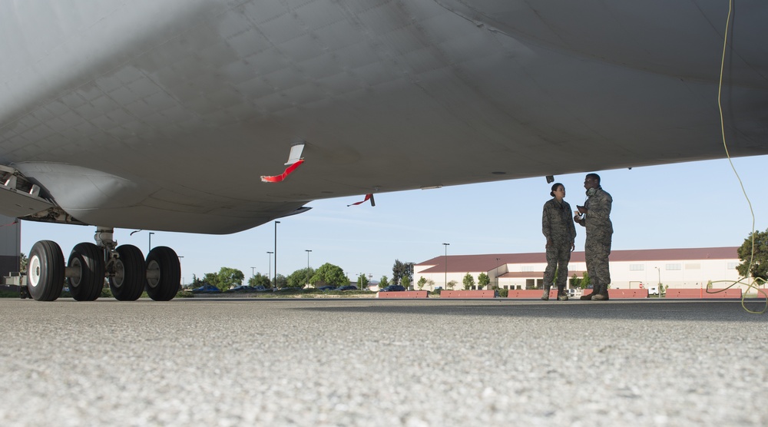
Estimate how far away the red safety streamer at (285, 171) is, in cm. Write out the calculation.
Edges: (260, 179), (304, 160)
Physical size ≈ 40.5 cm
Size in the image = sqrt((304 - 260)^2 + (179 - 160)^2) = 48 px
Focal length ≈ 630 px
Depth = focal length * physical size / size in the image = 630 * 40.5 / 48 = 531.6 cm
